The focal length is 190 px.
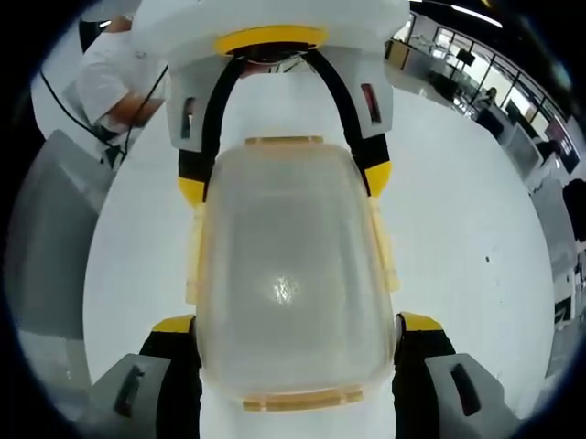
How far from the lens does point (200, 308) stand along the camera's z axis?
107mm

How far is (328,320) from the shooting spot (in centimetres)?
11.1

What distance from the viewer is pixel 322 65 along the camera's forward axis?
71 millimetres

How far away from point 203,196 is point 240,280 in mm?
66

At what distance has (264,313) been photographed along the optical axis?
0.110 m

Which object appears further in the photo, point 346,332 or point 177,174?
point 177,174

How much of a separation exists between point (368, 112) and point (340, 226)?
0.256 feet

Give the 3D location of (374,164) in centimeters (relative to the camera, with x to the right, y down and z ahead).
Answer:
(5.2, -4.0, 11.6)

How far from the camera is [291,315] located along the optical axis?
0.365 feet

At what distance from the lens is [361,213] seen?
0.454ft

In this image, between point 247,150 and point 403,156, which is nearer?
point 247,150

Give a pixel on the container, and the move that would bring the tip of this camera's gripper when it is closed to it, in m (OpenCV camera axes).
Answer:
[293, 274], offset (-0.013, -0.023, -0.005)

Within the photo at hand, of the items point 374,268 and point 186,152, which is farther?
point 374,268

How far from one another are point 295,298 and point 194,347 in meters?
0.068

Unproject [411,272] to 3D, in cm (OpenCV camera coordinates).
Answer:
(12.3, 5.0, 17.8)

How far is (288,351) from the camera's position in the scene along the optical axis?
3.94 inches

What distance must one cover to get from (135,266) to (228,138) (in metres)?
0.214

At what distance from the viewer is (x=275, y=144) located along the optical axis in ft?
0.507
